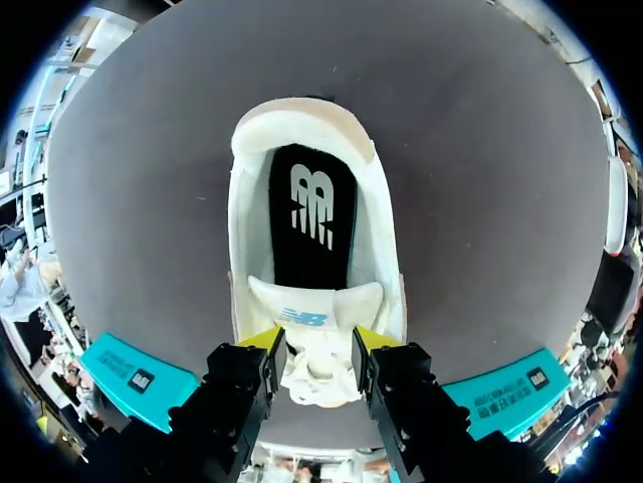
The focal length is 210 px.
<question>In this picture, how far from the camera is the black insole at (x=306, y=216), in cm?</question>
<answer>14.4 cm</answer>
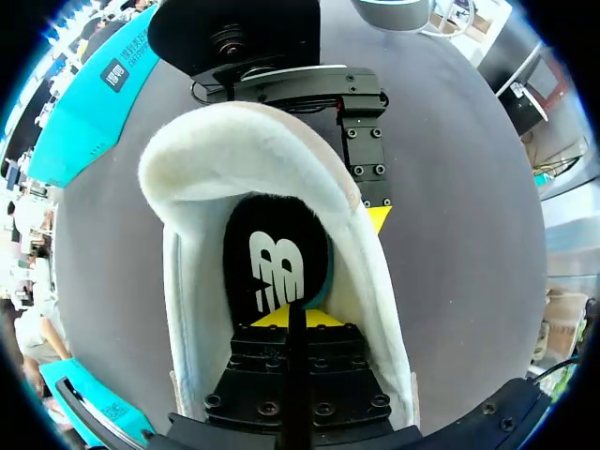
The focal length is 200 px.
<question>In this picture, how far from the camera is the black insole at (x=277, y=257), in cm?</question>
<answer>10.0 cm</answer>
